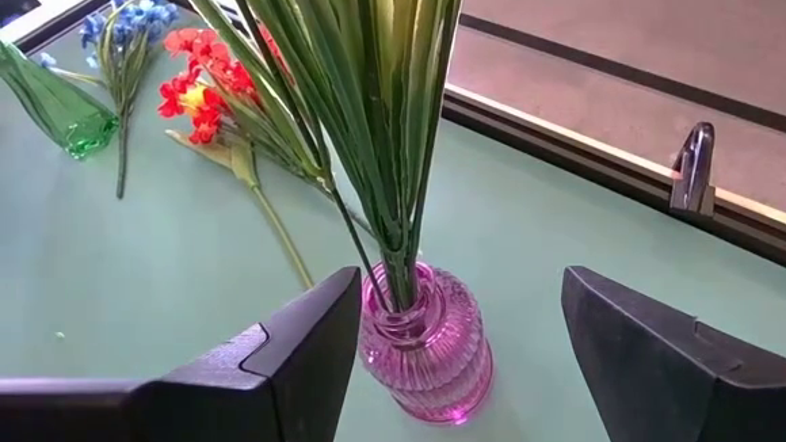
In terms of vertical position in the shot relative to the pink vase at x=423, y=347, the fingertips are further up.
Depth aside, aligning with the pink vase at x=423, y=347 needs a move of 1.4 cm left and 6.1 cm down.
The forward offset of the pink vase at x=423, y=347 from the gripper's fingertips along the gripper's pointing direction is 5.6 cm.
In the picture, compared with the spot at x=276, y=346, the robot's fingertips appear higher.
